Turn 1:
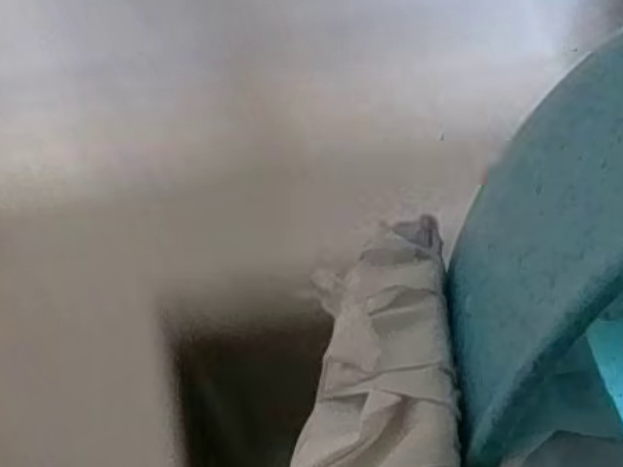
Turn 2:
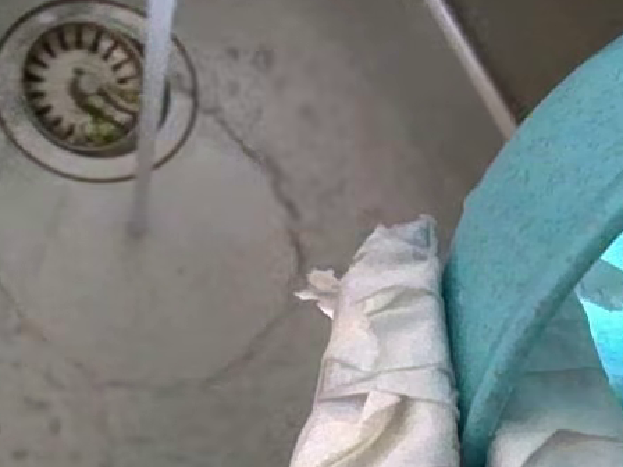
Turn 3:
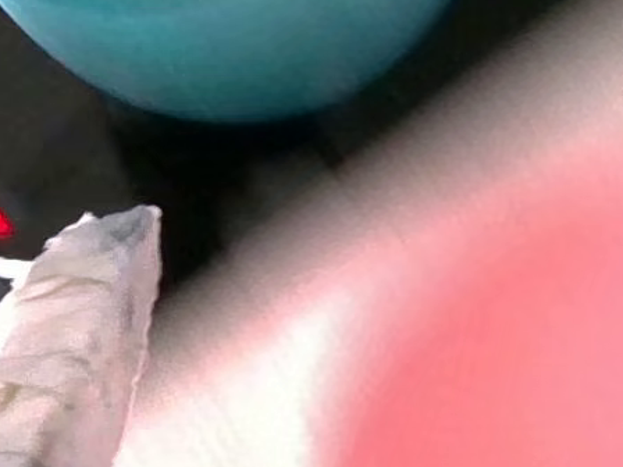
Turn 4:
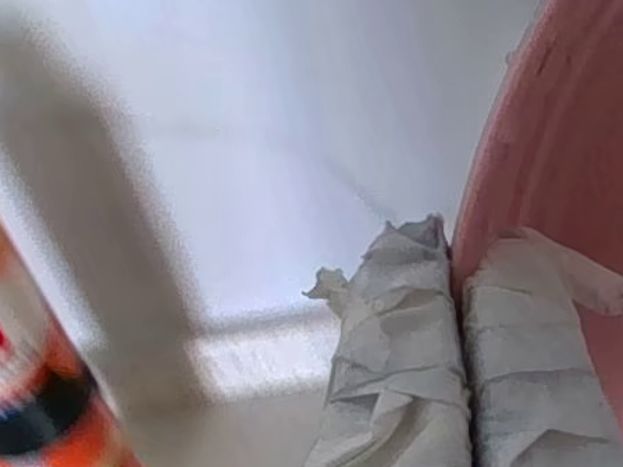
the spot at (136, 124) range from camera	44 centimeters.
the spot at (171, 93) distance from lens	43 centimeters.
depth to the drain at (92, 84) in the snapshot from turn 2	55 centimeters.
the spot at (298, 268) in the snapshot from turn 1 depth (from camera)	45 centimeters.
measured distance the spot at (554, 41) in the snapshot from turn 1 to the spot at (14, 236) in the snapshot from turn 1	31 centimeters.
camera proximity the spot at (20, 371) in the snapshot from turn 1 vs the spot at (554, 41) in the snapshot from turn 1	The spot at (20, 371) in the snapshot from turn 1.
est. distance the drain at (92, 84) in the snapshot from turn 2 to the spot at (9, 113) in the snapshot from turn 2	5 centimeters.
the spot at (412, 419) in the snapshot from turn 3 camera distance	32 centimeters.
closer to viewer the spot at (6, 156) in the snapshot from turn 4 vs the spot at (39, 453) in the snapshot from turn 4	The spot at (39, 453) in the snapshot from turn 4.
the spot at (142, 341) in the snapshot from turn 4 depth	52 centimeters.
